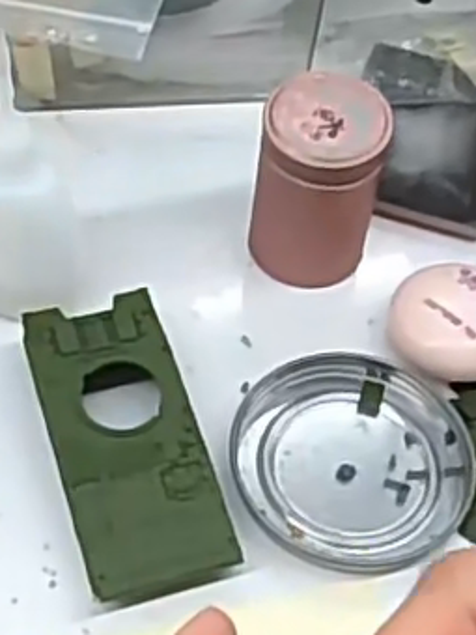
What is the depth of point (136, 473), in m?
0.351
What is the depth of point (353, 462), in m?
0.370
